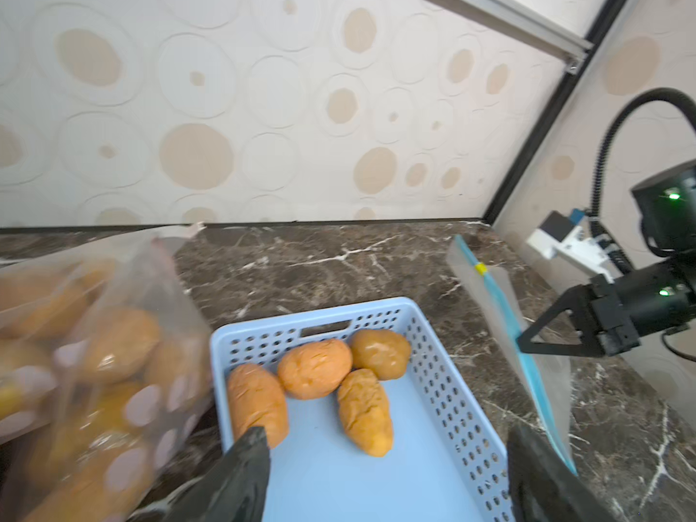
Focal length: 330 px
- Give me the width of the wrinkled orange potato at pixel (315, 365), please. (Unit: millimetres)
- Around 81 millimeters, I'd say.
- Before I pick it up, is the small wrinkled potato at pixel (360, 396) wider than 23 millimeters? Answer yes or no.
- Yes.
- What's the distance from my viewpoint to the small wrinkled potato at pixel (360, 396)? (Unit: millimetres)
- Its depth is about 363 millimeters.
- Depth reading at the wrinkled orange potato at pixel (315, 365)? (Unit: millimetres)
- Close to 363 millimeters.
